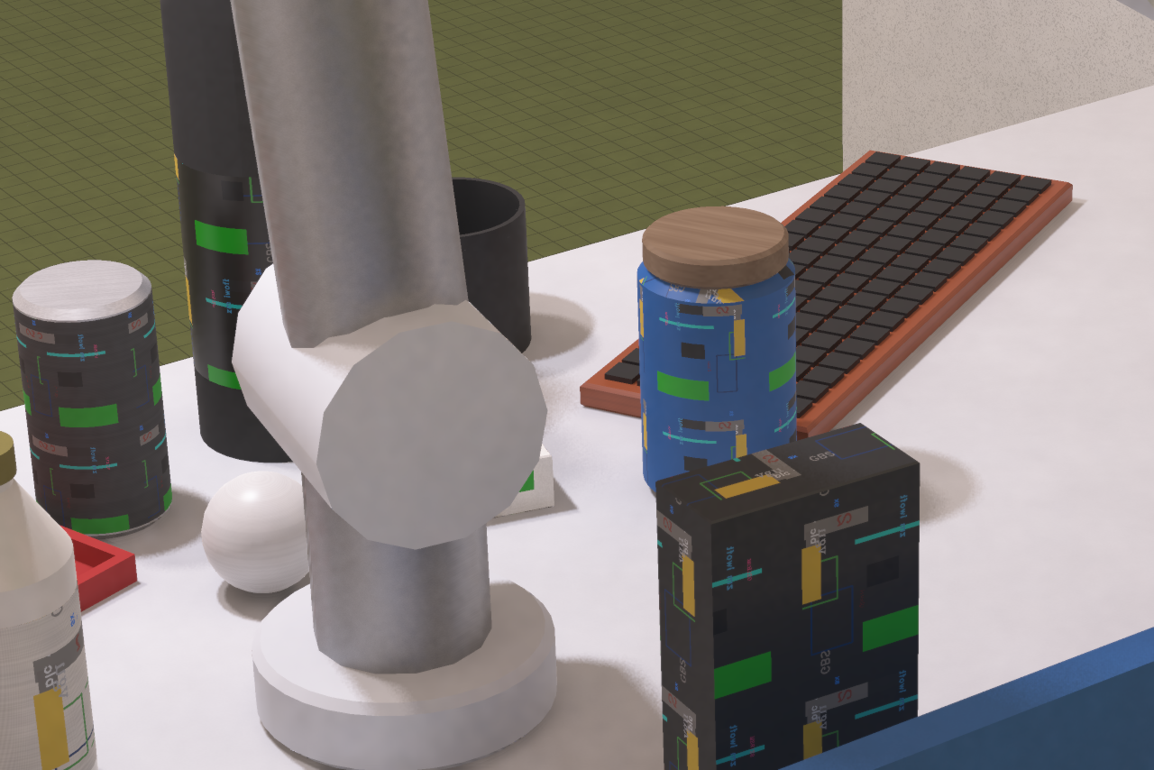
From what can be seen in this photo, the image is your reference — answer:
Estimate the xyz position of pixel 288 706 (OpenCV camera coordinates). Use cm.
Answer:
(-12.3, 13.7, 144.6)

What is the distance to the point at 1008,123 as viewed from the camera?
2789 mm

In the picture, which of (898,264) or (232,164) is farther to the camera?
(898,264)

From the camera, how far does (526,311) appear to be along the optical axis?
1.820 metres

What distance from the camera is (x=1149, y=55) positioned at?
261.3cm

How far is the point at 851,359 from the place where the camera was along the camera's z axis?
175.9cm

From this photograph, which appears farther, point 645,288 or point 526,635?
point 645,288

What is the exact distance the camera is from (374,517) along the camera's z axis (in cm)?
139.1

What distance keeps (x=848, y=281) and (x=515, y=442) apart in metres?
0.484

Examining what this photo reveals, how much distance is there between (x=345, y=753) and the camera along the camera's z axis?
56.62 inches

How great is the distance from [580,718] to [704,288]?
23.0 cm

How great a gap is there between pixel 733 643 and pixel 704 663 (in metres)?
0.015

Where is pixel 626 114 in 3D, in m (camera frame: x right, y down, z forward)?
(0.068, -0.373, 4.682)

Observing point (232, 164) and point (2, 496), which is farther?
point (232, 164)

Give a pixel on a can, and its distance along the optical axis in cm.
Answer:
(94, 397), 160.9 cm

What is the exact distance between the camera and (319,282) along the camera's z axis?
1.373 m

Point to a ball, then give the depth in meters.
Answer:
(257, 532), 1.556 meters

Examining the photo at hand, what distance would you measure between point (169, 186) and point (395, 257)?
3177 millimetres

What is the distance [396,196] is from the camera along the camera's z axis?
1357mm
